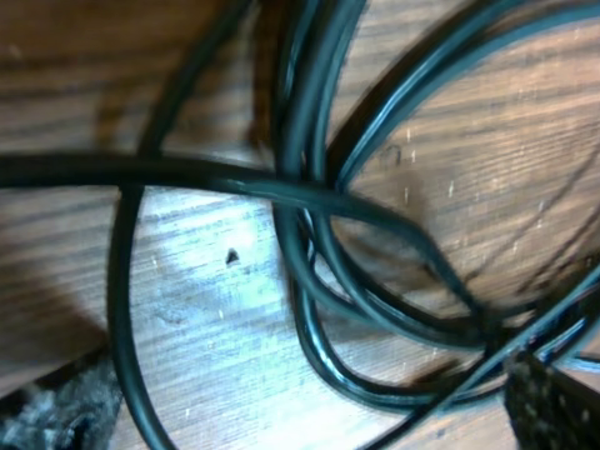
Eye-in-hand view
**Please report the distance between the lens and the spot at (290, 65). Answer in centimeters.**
The estimated depth of the spot at (290, 65) from the camera is 7.0 centimeters.

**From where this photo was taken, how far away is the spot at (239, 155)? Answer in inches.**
Seen from the camera, the spot at (239, 155) lies at a depth of 3.1 inches.

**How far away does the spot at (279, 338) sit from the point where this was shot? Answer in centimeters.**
The spot at (279, 338) appears at a camera distance of 11.1 centimeters.

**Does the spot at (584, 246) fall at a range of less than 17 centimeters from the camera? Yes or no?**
yes

